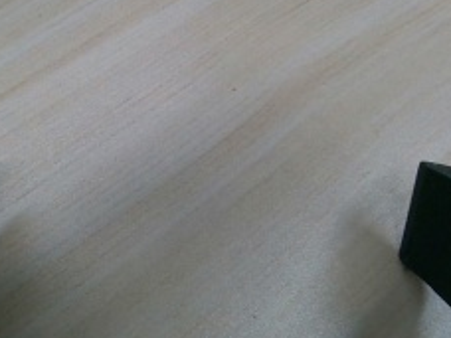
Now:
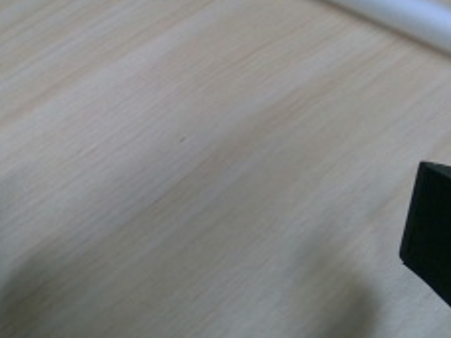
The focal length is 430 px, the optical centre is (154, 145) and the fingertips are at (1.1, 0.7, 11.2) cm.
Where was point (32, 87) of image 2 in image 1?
[73, 38]
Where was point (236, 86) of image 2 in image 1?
[285, 39]
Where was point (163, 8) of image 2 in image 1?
out of view
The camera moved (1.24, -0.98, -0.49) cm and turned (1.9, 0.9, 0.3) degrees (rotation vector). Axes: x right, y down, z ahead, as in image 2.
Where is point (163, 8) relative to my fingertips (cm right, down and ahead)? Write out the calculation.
In image 1: out of view, so can't triangulate
Estimated depth ≈ 14.7 cm
Right of the camera = (x − centre x) × depth ÷ focal length = (163 − 154) × 14.7 ÷ 430 = 0.3 cm
Down from the camera = (y − centre y) × depth ÷ focal length = (8 − 145) × 14.7 ÷ 430 = -4.7 cm
From the fingertips = (right, down, depth) − fingertips = (0.3, -4.7, 14.7) − (1.1, 0.7, 11.2) = (-0.8, -5.4, 3.5) cm
Between the fingers? no
